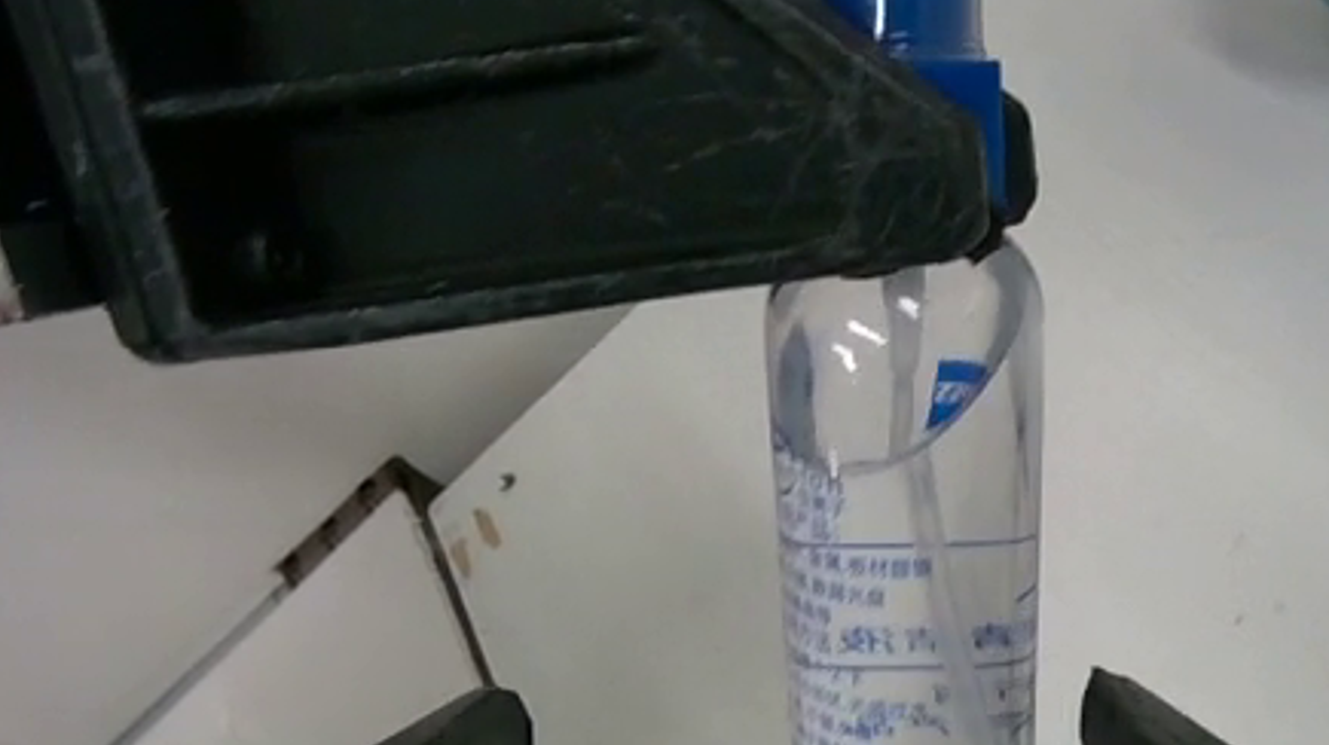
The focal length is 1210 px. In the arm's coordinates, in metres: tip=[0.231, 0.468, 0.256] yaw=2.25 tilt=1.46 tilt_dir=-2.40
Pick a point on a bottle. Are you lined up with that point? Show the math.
Bottle: pixel (908, 639)
Where the gripper would land if lowered vertically: (803, 707)
Gap right in the picture: about 0.020 m
Gap up in the picture: about -0.001 m
Picture right, in the arm's axes = (cos(yaw), sin(yaw)) = (cos(2.25), sin(2.25)) = (-0.628, 0.778)
Picture up, in the arm's axes = (-sin(yaw), cos(yaw)) = (-0.778, -0.628)
Move = gap right * picture right + gap up * picture up = 0.020 * (-0.628, 0.778) + (-0.001) * (-0.778, -0.628) = (-0.012, 0.016) m
New position = tip + move = (0.231, 0.468) + (-0.012, 0.016) = (0.219, 0.484) m
Distance to move = sqrt((-0.012)^2 + 0.016^2) = 0.02000 m
Lined up (within 0.02 m)? 0.02000 >= 0.02, so no
